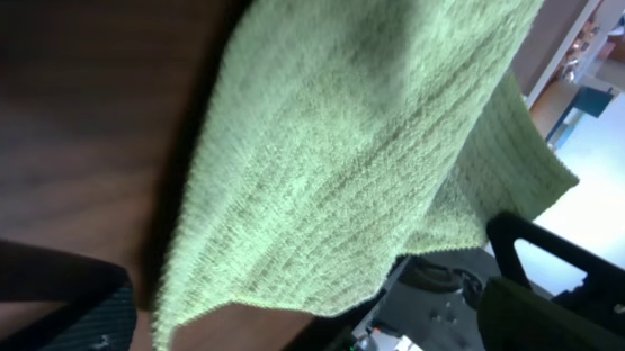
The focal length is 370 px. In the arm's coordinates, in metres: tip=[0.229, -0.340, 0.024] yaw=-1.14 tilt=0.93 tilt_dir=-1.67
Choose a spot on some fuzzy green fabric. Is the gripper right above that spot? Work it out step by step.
Fuzzy green fabric: at (353, 173)
Spot straight below the gripper: (214, 226)
Error right in the image ≈ 0.049 m
Error up in the image ≈ -0.007 m (measured in the arm's xy plane; from this camera angle, the point appears above the landing spot)
Image right, in the arm's axes = (cos(yaw), sin(yaw)) = (cos(-1.14), sin(-1.14)) = (0.418, -0.909)
Image up, in the arm's axes = (-sin(yaw), cos(yaw)) = (0.909, 0.418)
Move = error right · image right + error up · image up = 0.049 · (0.418, -0.909) + (-0.007) · (0.909, 0.418) = (0.014, -0.047) m
New position = tip + move = (0.229, -0.340) + (0.014, -0.047) = (0.243, -0.387) m
Length of the move = √(0.014² + (-0.047)²) = 0.049 m
Lined up (within 0.02 m)? 0.049 ≥ 0.02, so no
